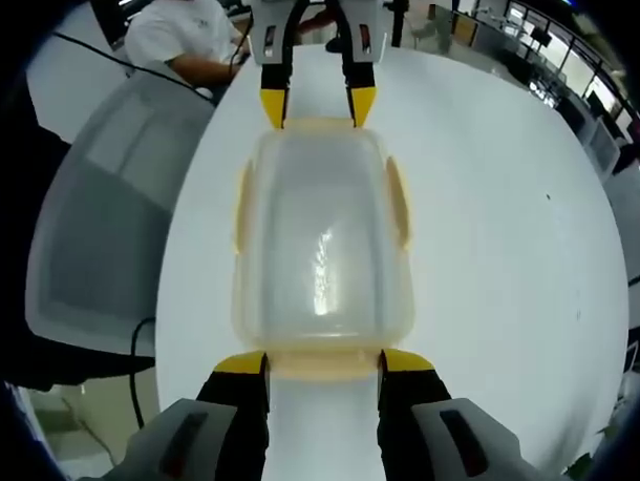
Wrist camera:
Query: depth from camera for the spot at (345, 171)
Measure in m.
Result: The spot at (345, 171) sits about 0.197 m away.
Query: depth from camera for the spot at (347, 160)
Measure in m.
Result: The spot at (347, 160) sits about 0.201 m away.
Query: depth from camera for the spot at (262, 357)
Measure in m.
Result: The spot at (262, 357) sits about 0.094 m away.
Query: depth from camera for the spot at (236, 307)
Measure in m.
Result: The spot at (236, 307) sits about 0.202 m away.
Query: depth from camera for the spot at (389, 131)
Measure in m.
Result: The spot at (389, 131) sits about 0.272 m away.
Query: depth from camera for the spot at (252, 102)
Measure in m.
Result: The spot at (252, 102) sits about 0.321 m away.
